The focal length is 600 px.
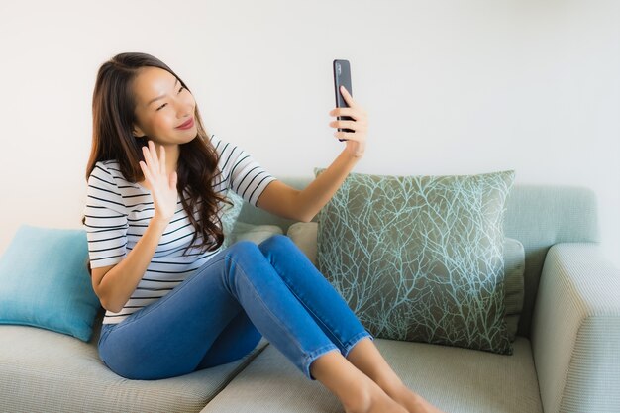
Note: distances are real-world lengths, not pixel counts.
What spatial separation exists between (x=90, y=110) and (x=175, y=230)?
3.80 feet

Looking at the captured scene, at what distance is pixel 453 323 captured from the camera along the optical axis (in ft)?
5.14

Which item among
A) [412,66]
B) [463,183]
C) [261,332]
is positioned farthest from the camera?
[412,66]

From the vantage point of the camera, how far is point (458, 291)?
1.56 metres

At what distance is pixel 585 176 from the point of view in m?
1.85

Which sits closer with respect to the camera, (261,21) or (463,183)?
(463,183)

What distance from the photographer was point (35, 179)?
2.58m

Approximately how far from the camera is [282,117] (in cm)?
215

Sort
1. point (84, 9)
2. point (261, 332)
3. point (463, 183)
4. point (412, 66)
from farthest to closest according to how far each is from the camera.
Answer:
1. point (84, 9)
2. point (412, 66)
3. point (463, 183)
4. point (261, 332)

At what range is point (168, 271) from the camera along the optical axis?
1.52 metres

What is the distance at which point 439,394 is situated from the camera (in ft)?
4.34

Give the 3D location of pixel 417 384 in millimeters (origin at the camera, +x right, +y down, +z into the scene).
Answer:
(247, 409, 1370)

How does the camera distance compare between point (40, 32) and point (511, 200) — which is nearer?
point (511, 200)

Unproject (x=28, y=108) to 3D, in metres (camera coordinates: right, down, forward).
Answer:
(-1.18, -0.41, 2.51)

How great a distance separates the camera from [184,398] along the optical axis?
135cm

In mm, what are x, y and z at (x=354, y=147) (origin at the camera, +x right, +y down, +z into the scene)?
(106, -143, 1441)

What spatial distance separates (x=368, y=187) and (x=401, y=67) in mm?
506

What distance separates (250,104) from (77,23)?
2.67 ft

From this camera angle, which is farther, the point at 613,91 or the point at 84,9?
the point at 84,9

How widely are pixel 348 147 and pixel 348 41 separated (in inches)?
27.4

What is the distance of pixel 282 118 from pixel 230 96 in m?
0.22

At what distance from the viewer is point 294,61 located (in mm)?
2094

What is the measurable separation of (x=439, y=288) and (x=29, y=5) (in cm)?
201
